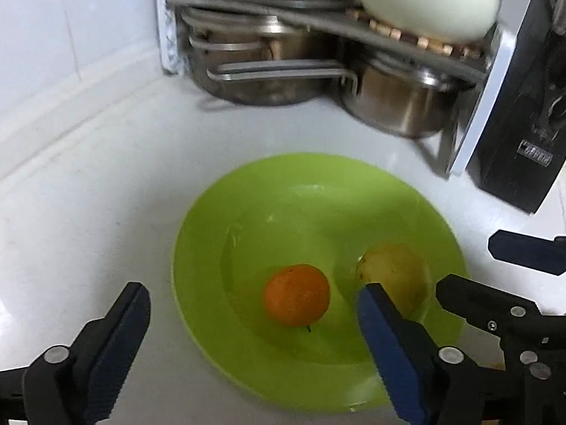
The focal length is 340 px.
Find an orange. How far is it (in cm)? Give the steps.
Pixel: (296, 295)
Edges: (295, 327), (297, 264)
Size in pixels = √((297 − 295)² + (327 − 264)²) = 63 px
Real size ≈ 3.8 cm
Depth = focal length × real size ÷ size in pixels = 340 × 3.8 ÷ 63 = 20.5 cm
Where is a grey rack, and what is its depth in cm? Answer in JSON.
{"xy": [311, 17], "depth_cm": 29.4}
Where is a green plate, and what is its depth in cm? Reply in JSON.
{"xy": [203, 222], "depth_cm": 25.4}
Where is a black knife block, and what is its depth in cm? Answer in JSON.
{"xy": [539, 133], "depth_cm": 24.7}
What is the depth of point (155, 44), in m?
0.431
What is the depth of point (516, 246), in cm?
15.2
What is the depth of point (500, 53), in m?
0.207
